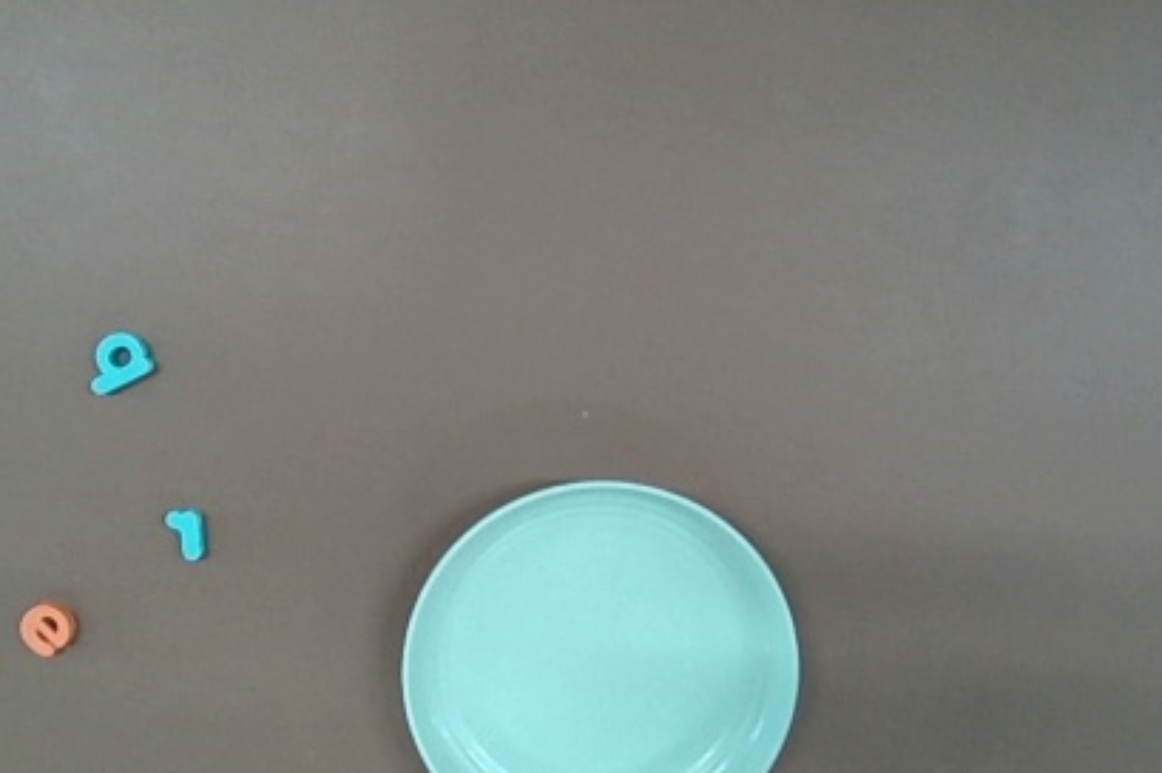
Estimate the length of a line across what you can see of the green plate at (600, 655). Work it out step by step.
Physical span ≈ 19.8 cm
Edges: (404, 670), (799, 670)
Span in the image = 799 - 404 = 395 px
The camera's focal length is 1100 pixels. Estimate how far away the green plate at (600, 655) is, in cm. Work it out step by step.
Distance = focal length · physical span / span in the image = 1100 · 19.8 / 395 = 55.1 cm
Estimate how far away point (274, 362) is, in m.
0.556
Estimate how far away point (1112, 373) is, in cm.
55.7
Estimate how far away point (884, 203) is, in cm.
54.8
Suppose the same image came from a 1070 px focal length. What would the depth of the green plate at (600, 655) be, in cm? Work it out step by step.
Distance = focal length · physical span / span in the image = 1070 · 19.8 / 395 = 53.6 cm
